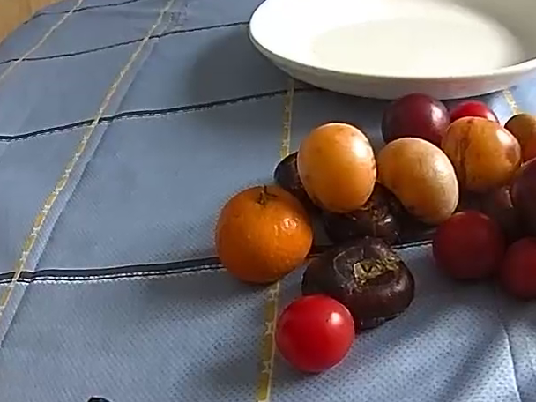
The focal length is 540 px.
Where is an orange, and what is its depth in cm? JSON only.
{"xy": [264, 234], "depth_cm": 24.0}
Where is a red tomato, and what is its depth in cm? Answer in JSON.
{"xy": [312, 326], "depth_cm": 20.6}
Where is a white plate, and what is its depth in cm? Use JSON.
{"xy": [381, 32], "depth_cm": 44.5}
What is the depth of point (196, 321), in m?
0.246
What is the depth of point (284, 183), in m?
0.289
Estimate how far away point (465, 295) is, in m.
0.241
